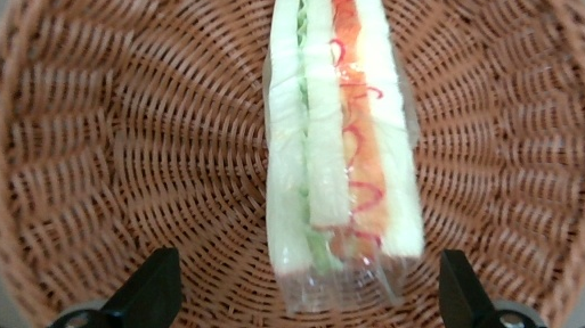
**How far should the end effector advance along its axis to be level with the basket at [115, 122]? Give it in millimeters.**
79 millimeters ahead.

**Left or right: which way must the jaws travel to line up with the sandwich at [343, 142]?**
Pretty sure it's right.

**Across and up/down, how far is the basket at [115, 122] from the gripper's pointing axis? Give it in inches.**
The in-plane displacement from the gripper axis to the basket at [115, 122] amounts to 4.3 inches left and 1.4 inches up.

